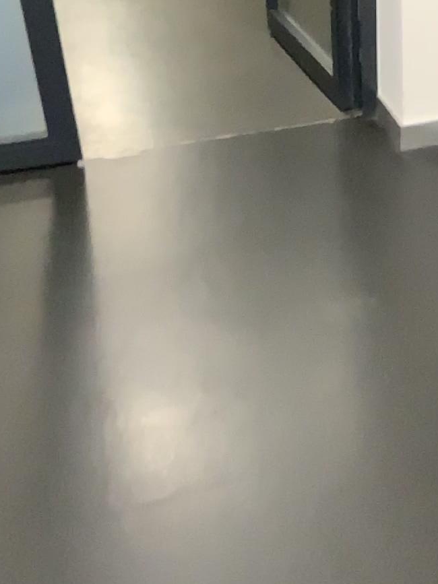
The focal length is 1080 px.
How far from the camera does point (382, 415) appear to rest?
84.8 inches

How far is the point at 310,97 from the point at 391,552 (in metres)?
2.07

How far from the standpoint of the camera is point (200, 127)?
347 cm

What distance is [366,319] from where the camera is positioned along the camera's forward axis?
243 cm

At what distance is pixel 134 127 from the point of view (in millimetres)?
3486

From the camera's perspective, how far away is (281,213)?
2.90 meters

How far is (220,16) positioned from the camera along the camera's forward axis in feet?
14.4

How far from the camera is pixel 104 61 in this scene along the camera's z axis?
398 cm

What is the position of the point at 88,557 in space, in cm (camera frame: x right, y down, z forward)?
(-23, 46, 193)

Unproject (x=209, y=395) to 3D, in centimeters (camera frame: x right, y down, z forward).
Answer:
(-2, 21, 226)

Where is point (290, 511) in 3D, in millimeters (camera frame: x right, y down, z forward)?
(131, 396, 1960)

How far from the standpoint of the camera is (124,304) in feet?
8.50

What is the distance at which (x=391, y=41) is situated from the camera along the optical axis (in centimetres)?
312
